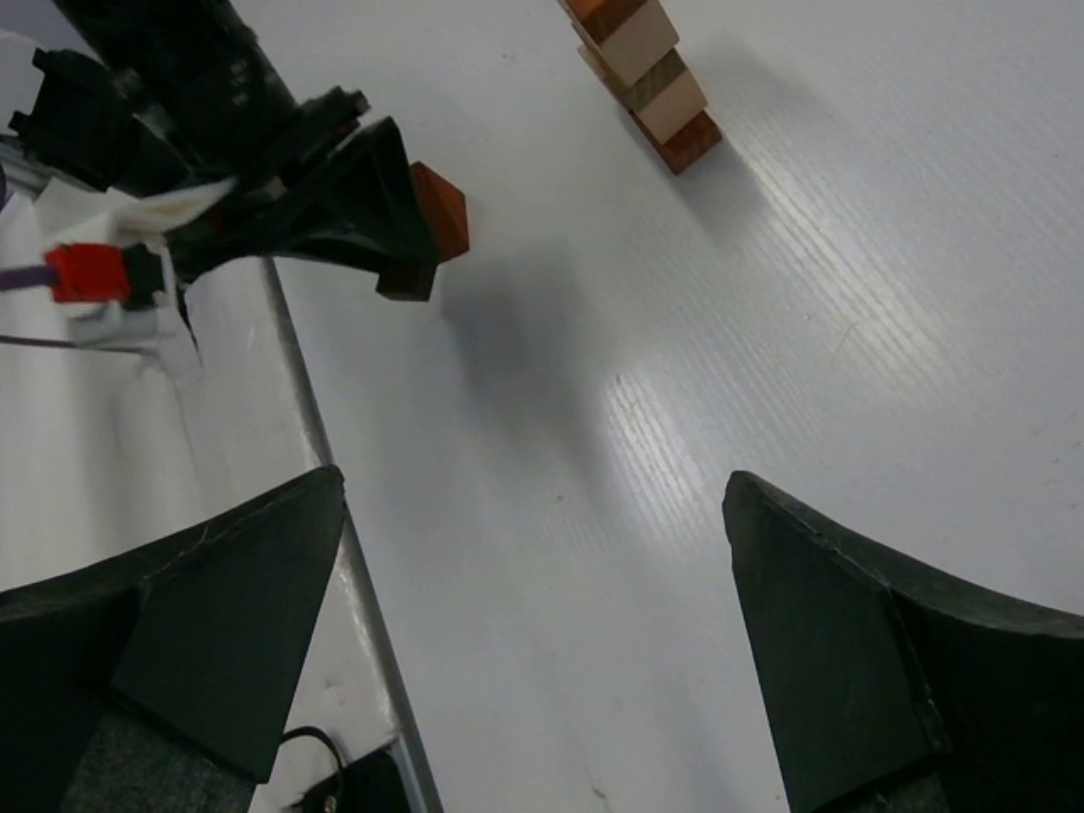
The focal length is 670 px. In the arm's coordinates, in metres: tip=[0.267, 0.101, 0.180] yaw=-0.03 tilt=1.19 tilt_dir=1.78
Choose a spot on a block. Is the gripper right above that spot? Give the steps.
Block: at (437, 212)
Where the gripper would land: (746, 527)
Gap right in the image: about -0.168 m
Gap up in the image: about 0.190 m
Image right, in the arm's axes = (cos(yaw), sin(yaw)) = (cos(-0.03), sin(-0.03)) = (1.000, -0.030)
Image up, in the arm's axes = (-sin(yaw), cos(yaw)) = (0.030, 1.000)
Move = gap right * image right + gap up * image up = -0.168 * (1.000, -0.030) + 0.190 * (0.030, 1.000) = (-0.162, 0.195) m
Target = tip + move = (0.267, 0.101) + (-0.162, 0.195) = (0.105, 0.296) m
Length of the move = sqrt((-0.162)^2 + 0.195^2) = 0.254 m
Lined up (within 0.02 m)? 0.254 >= 0.02, so no
